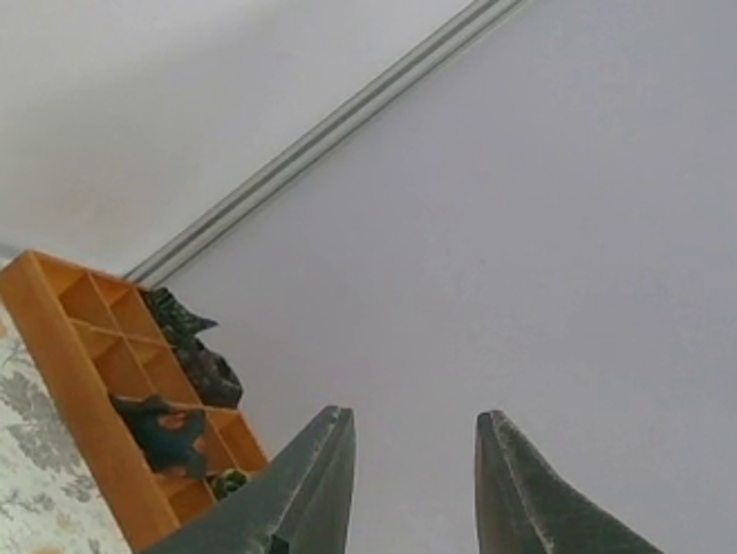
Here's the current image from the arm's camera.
Prompt: If you measured from the camera, would the spot at pixel 323,32 or the spot at pixel 1,550 be closer? Tell me briefly.
Response: the spot at pixel 1,550

Prompt: Distance of the spot at pixel 605,176 relative to the spot at pixel 323,32 in centimeters? Round it. Tell me briefly.
Response: About 36 cm, straight-line.

Prompt: Estimate how far from the lens the spot at pixel 679,319 is. I need it in centimeters. Round it. Tell me briefly.
Response: Somewhere near 97 cm.

Prompt: The spot at pixel 702,135: more than 64 cm from the lens or not?
Response: Yes

Prompt: In this picture, how far from the camera is the spot at pixel 469,54 in centimeters? Round it. Tell me briefly.
Response: Roughly 110 cm from the viewpoint.

Prompt: How far back from the lens is the spot at pixel 252,404 in centimeters? Round it. Tell me briefly.
Response: It's roughly 111 cm from the lens.

Prompt: What's the range from the camera to the spot at pixel 605,176 in centimeters? Round it. Tell me briefly.
Response: The depth is 102 cm.

Prompt: What's the length of the vector from the spot at pixel 702,135 to the spot at pixel 469,54 in centimeters? Round it. Tell me briefly.
Response: roughly 30 cm

